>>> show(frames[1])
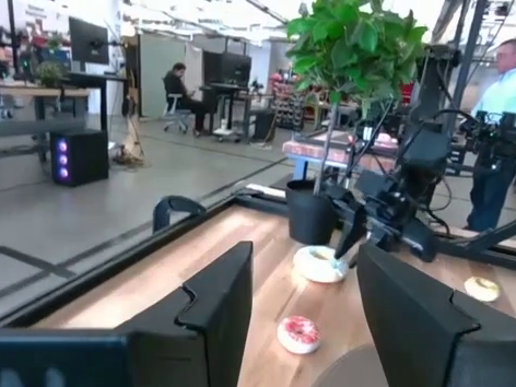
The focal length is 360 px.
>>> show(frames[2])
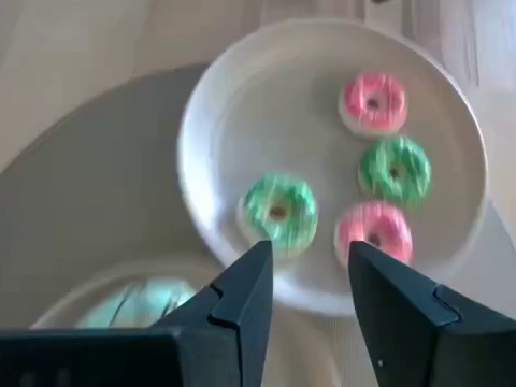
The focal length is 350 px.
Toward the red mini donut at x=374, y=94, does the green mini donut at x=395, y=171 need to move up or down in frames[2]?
Up
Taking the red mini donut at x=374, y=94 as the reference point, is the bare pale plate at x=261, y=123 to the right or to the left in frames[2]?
Left
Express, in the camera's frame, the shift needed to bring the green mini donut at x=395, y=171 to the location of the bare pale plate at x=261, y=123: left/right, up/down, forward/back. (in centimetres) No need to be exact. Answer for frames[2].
Left: 8 cm / up: 3 cm / forward: 1 cm
